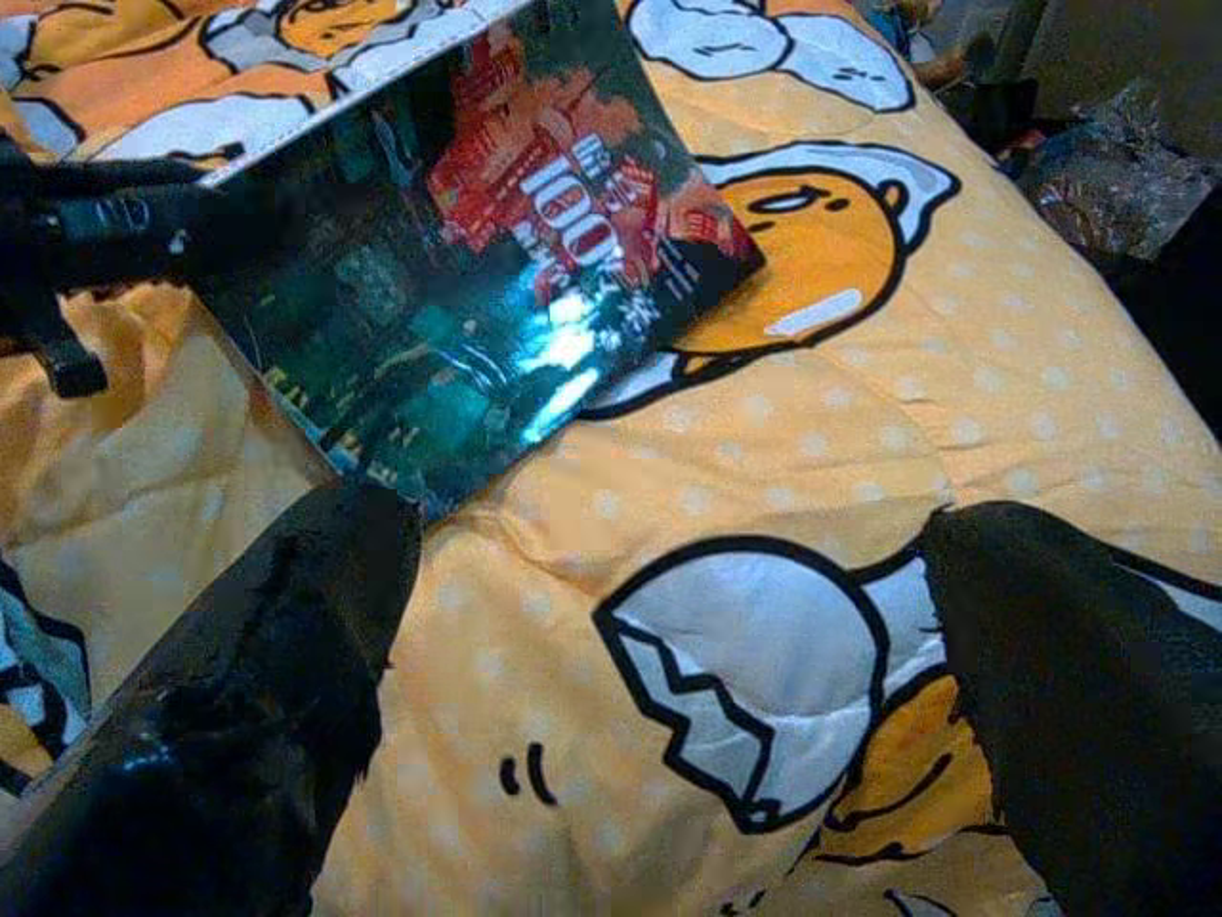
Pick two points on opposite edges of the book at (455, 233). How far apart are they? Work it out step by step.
Actual size ≈ 13.3 cm
Endpoints: (371, 89), (565, 420)
Size in pixels = √((565 − 371)² + (420 − 89)²) = 384 px
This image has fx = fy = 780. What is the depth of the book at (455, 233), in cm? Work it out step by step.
Distance from the camera = focal length × actual size ÷ size in pixels = 780 × 13.3 ÷ 384 = 27.0 cm
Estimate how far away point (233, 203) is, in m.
0.240
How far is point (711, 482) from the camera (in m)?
0.275
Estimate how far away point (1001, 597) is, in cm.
8.7
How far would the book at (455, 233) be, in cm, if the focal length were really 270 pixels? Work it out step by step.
Distance from the camera = focal length × actual size ÷ size in pixels = 270 × 13.3 ÷ 384 = 9.4 cm
